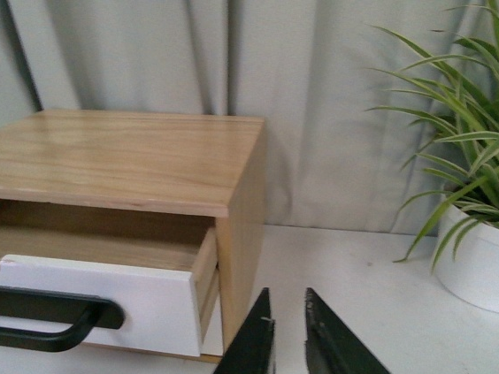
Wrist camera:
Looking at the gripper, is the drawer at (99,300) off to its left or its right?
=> Pretty sure it's left.
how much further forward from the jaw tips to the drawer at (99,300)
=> 10.8 centimeters or so.
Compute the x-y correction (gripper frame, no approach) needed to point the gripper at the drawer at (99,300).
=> It's 11.5 centimeters left and 10.5 centimeters down in the gripper's frame.
